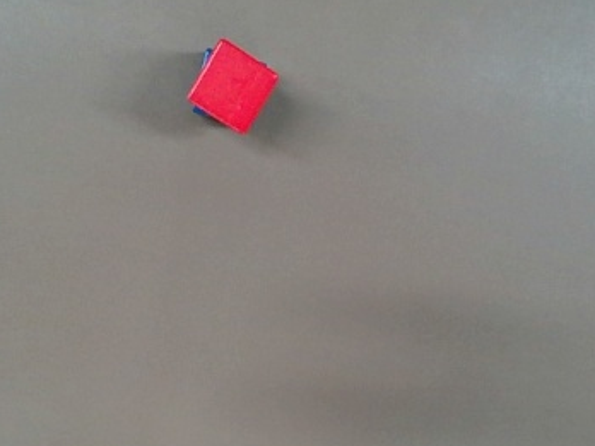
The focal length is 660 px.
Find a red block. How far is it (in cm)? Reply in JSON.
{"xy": [233, 86], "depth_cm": 48.4}
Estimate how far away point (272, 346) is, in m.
0.64
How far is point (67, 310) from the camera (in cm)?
62.3
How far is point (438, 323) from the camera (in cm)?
64.1
